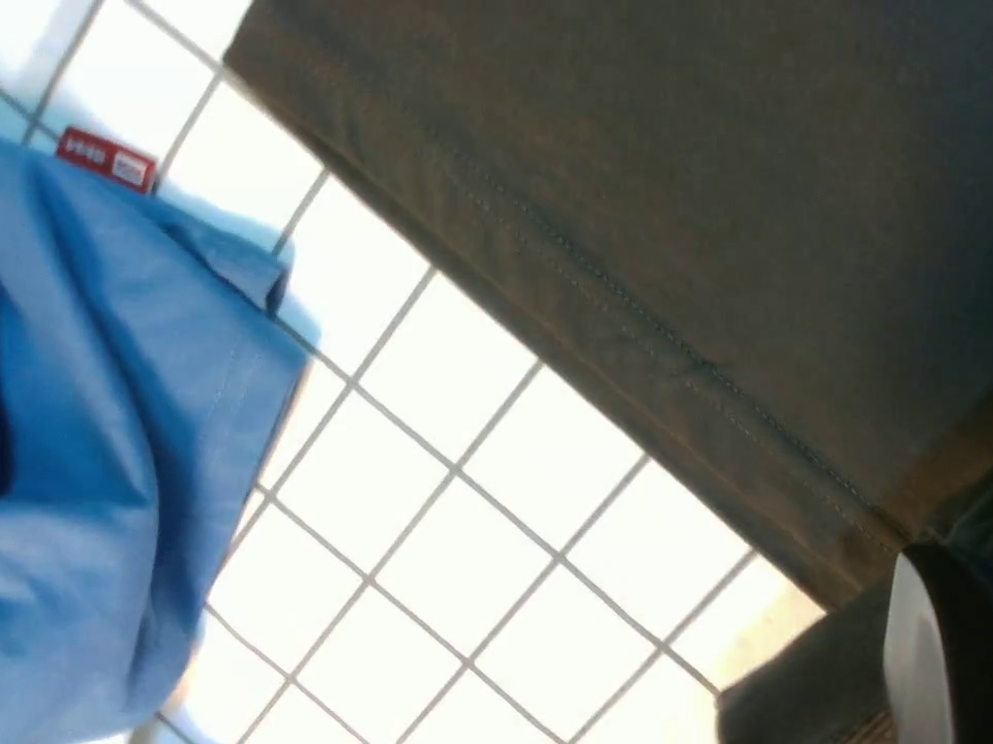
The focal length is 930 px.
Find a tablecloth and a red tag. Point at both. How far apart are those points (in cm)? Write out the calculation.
Tablecloth: pixel (446, 558), depth ≈ 27.1 cm
Red tag: pixel (103, 160), depth ≈ 26.3 cm
Difference across the image ≈ 14.8 cm
Depth difference = 27.1 - 26.3 = 0.8 cm
Distance = √(difference across the image² + depth difference²) = √(14.8² + 0.8²) = 14.8 cm
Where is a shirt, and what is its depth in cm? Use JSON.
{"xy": [726, 207], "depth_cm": 22.5}
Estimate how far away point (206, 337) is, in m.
0.258
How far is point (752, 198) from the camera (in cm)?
22.4
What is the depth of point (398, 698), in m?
0.286
